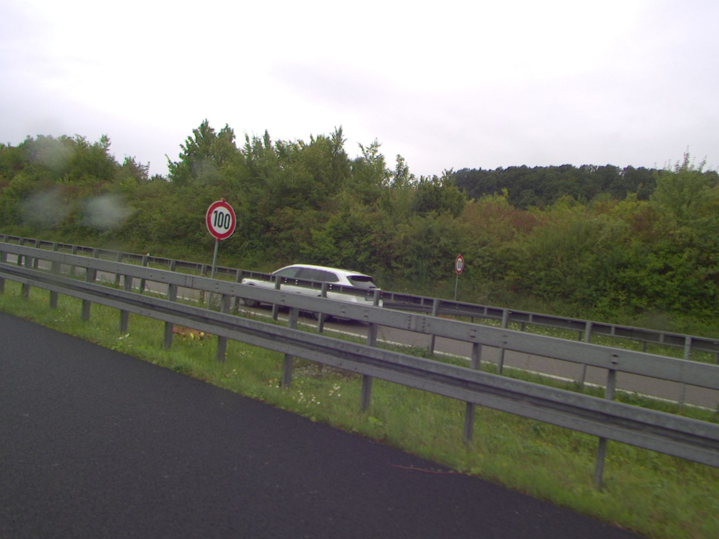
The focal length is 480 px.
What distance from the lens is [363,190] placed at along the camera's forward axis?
105 feet

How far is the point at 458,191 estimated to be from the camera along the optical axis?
28183mm

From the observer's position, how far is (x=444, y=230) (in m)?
25.7

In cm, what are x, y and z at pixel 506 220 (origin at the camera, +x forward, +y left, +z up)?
(2426, -760, 241)

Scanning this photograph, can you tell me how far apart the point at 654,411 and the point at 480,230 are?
19.0m

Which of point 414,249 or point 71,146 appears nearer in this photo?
point 414,249

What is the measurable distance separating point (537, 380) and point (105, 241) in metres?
42.7

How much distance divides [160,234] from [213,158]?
9.04 m

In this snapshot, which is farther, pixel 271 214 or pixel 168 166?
pixel 168 166

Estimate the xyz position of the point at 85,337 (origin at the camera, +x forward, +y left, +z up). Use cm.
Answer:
(785, 429, -104)

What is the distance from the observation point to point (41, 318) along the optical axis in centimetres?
902

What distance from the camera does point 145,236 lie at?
39313 mm

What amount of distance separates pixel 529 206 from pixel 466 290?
27.3 feet

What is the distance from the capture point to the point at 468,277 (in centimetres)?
2364

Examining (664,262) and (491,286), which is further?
(491,286)

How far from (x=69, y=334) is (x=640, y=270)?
19.0 meters

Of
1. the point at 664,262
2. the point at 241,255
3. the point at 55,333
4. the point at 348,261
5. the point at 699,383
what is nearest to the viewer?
the point at 699,383

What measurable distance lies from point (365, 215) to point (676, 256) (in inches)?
610

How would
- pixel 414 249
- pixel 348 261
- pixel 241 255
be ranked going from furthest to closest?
1. pixel 241 255
2. pixel 348 261
3. pixel 414 249

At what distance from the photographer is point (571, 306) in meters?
19.6

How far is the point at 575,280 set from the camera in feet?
65.2

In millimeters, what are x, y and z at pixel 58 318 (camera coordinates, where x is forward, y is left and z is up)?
(8768, 5227, -831)

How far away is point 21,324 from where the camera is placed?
27.4ft
